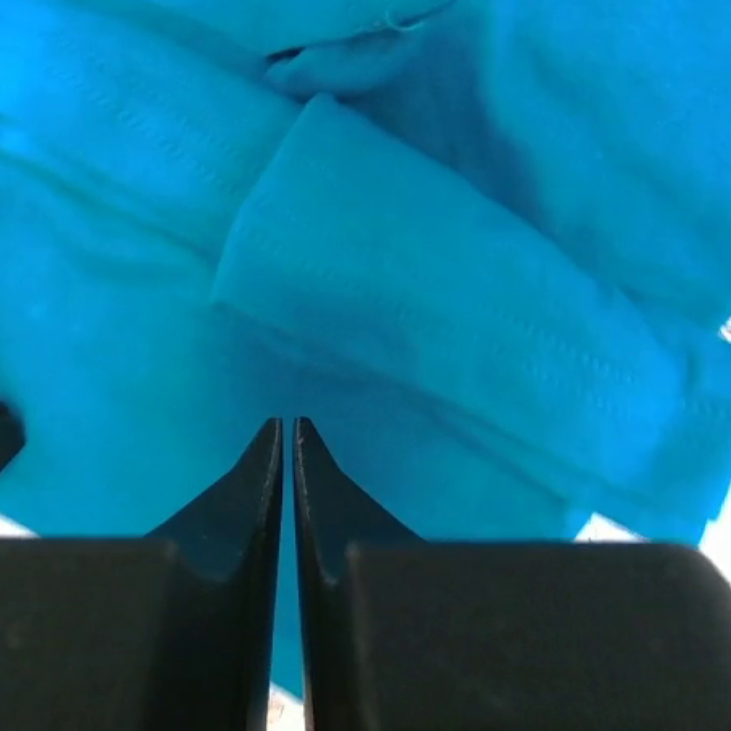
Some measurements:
From the wrist camera view, how far is the teal cloth at (444, 207) from the fingertips? Roughly is fine. Answer: 6 centimetres.
